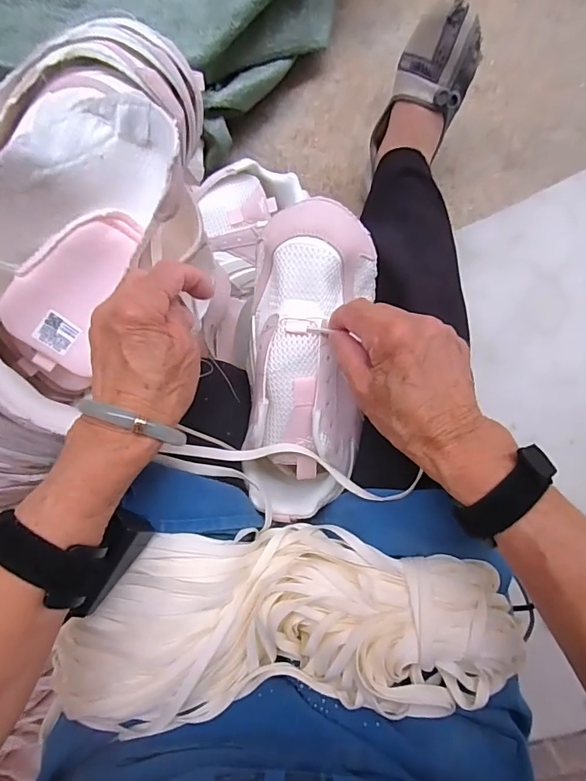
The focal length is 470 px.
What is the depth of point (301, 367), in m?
0.333
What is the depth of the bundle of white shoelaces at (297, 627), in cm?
34.4
